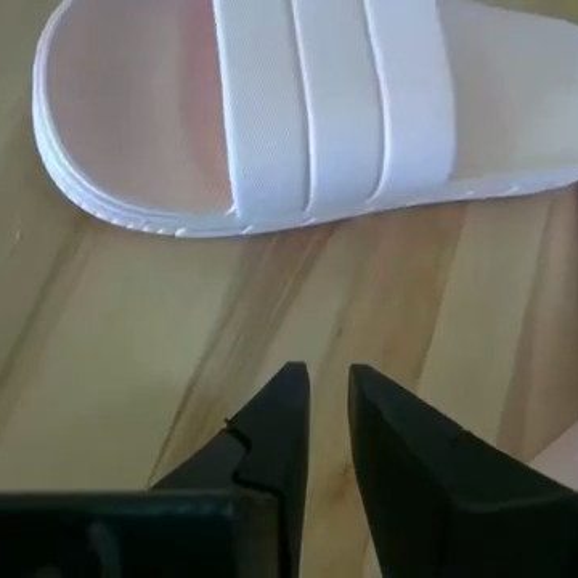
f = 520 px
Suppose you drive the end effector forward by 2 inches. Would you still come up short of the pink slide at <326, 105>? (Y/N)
Y
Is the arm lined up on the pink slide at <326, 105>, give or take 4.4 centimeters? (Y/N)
N
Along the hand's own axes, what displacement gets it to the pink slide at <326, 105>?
right by 0.1 inches; up by 2.2 inches; forward by 2.8 inches
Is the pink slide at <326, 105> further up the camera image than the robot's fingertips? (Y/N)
Y
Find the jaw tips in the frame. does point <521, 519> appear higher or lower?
lower
